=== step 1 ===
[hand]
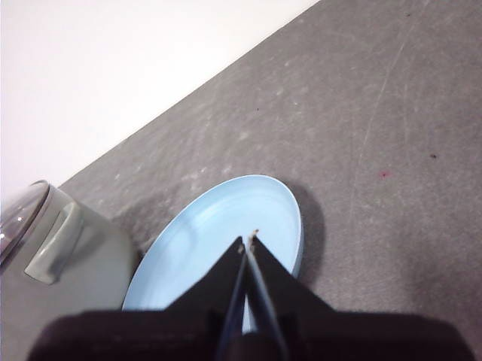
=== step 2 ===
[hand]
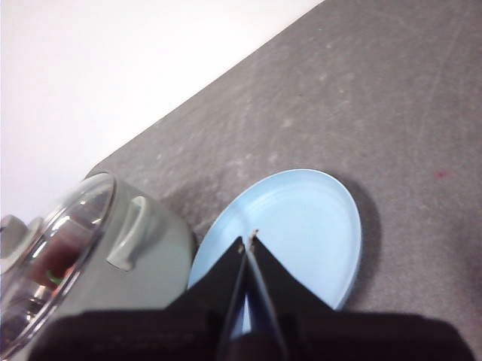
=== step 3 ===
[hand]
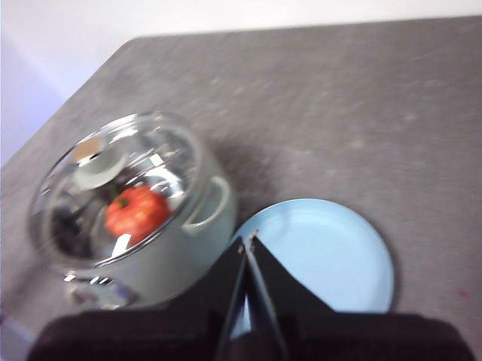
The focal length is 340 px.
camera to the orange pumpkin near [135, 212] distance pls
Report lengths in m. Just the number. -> 0.429
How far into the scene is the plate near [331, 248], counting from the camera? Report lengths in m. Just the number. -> 0.425
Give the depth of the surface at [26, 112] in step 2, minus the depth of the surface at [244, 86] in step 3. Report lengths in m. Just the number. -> 0.262
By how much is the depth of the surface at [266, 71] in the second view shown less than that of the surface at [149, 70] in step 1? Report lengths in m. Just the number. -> 0.132
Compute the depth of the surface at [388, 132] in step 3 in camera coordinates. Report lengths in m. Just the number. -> 0.510
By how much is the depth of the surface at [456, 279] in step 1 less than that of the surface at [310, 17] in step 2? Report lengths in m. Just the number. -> 0.481
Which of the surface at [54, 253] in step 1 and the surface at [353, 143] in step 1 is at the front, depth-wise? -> surface at [54, 253] in step 1
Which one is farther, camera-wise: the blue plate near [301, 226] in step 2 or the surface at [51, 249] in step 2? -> surface at [51, 249] in step 2
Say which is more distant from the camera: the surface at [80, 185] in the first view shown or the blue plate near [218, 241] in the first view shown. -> surface at [80, 185] in the first view shown
